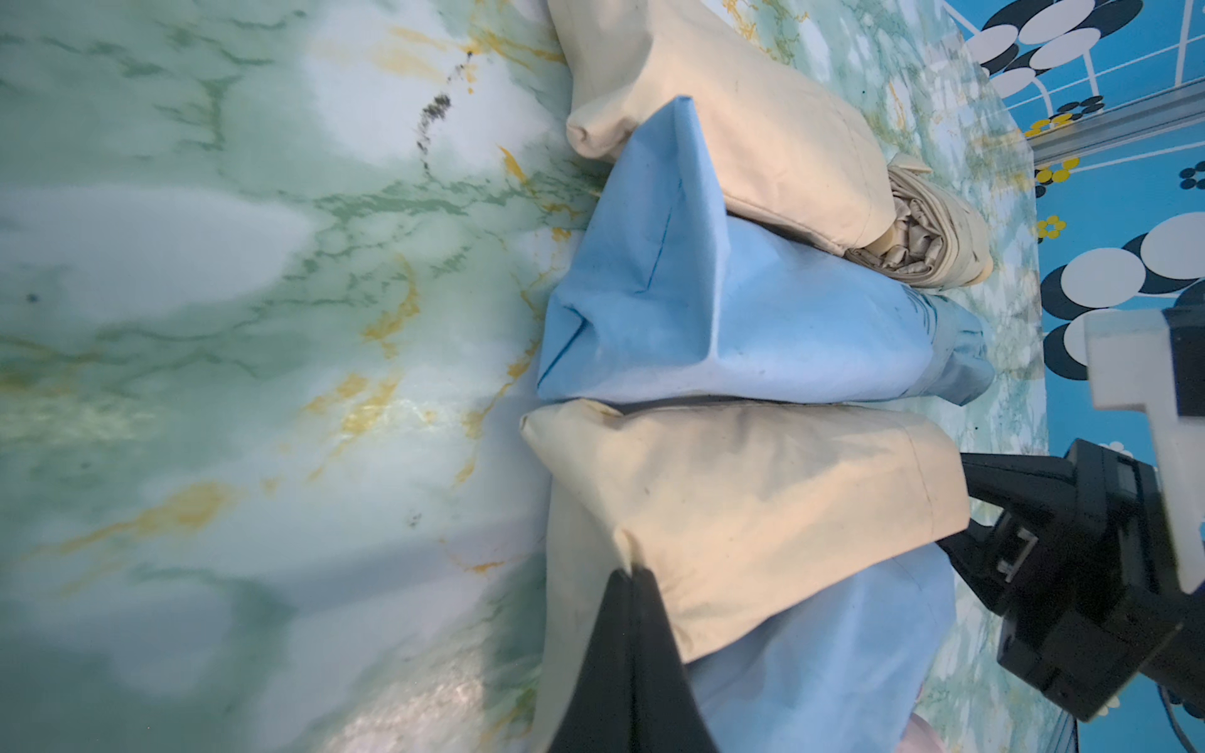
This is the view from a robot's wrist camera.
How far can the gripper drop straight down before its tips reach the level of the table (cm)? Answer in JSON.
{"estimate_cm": 3.3}

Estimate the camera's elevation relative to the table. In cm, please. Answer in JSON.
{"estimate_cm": 11.1}

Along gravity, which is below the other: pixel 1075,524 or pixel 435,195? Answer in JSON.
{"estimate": "pixel 435,195"}

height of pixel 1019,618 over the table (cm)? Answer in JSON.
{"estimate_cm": 6.5}

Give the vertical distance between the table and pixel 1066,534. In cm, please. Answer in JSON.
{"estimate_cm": 8.1}

